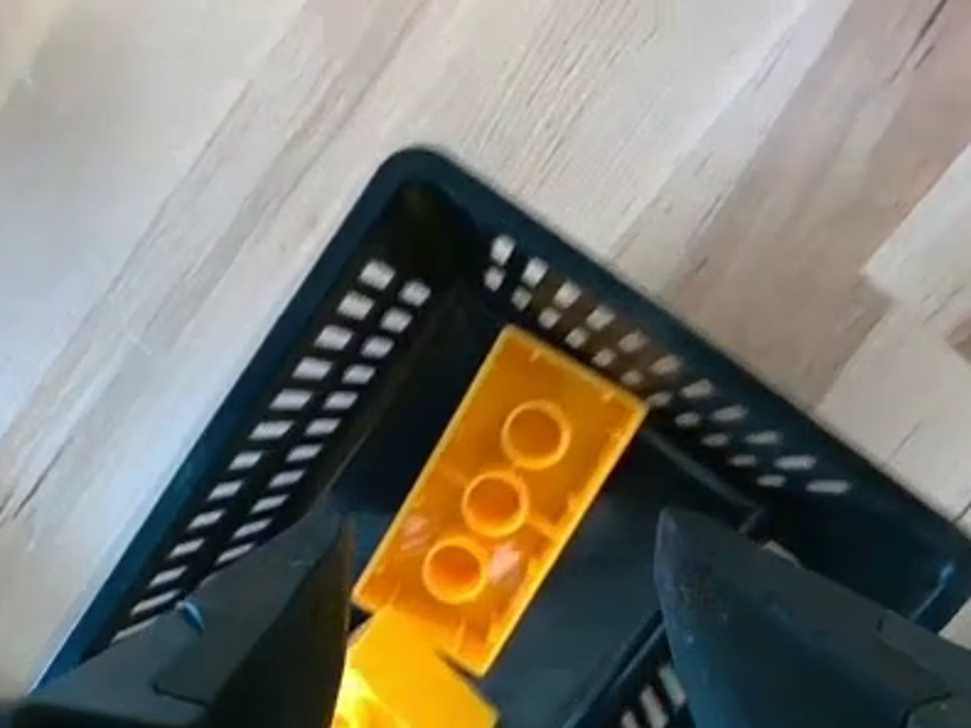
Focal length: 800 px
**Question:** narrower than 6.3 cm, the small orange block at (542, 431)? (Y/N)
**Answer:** Y

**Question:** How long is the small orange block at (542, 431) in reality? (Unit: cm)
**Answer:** approximately 6.2 cm

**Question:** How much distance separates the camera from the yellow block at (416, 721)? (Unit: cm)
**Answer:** approximately 14.6 cm

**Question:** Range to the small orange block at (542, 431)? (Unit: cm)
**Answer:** approximately 15.7 cm

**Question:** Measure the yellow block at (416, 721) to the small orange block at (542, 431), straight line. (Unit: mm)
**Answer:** approximately 59 mm

